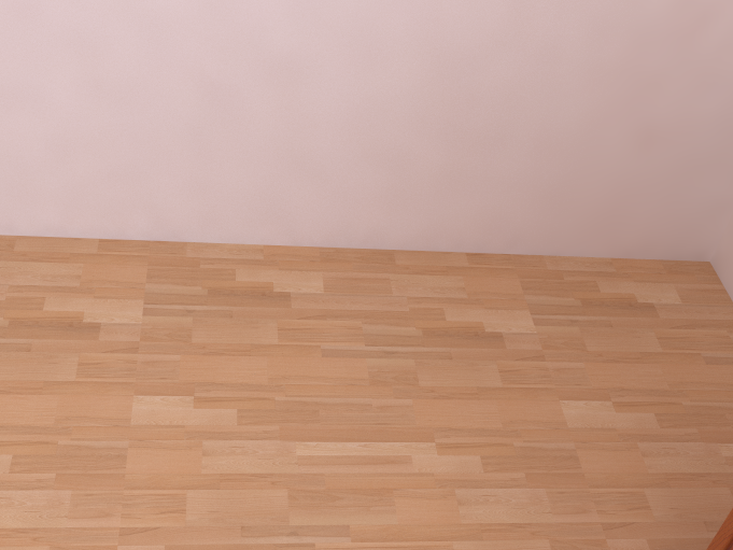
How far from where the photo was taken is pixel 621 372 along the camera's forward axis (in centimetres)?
195

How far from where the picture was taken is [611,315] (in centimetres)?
208

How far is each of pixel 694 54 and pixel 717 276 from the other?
580 millimetres

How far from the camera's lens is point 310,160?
198 cm

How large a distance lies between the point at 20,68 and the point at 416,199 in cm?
83

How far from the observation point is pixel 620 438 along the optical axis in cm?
181

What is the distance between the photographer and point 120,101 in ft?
6.08

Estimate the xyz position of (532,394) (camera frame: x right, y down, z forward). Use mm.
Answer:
(325, 235, 1867)

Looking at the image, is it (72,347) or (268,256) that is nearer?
(72,347)

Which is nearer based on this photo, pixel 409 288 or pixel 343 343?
pixel 343 343

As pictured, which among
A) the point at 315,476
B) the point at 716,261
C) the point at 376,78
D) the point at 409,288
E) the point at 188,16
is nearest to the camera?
the point at 315,476

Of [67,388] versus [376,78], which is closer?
[67,388]

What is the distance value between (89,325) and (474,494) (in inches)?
31.7

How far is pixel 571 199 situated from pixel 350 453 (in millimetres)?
806

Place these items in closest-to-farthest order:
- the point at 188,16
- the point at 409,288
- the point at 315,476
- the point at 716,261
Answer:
the point at 315,476, the point at 188,16, the point at 409,288, the point at 716,261

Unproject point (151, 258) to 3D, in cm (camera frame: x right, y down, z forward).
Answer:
(-46, -3, 203)

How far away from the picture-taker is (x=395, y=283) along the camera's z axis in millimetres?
2073

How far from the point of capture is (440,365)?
190 cm

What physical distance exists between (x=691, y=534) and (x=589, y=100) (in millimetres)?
871

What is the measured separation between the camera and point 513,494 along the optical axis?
1.67 m

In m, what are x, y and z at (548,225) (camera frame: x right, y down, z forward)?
(0.41, -0.11, 2.16)

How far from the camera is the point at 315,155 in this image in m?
1.98

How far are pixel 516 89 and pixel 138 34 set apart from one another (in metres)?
0.74
